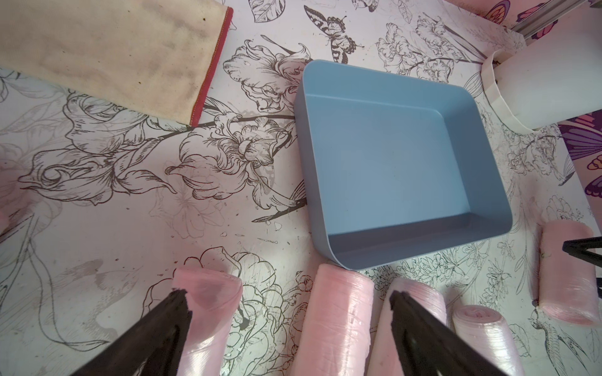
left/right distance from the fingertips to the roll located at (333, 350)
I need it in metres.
Right by 0.029 metres.

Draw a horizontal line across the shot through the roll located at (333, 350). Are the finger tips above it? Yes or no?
Yes.

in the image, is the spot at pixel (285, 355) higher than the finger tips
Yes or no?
No.

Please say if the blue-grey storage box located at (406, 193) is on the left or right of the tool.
Right.

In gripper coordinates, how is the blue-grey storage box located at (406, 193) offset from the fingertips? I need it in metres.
Right by 0.140 metres, down by 0.038 metres and forward by 0.162 metres.

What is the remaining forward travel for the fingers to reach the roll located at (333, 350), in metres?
Around 0.018 metres.

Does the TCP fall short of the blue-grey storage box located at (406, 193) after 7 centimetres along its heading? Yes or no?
Yes.

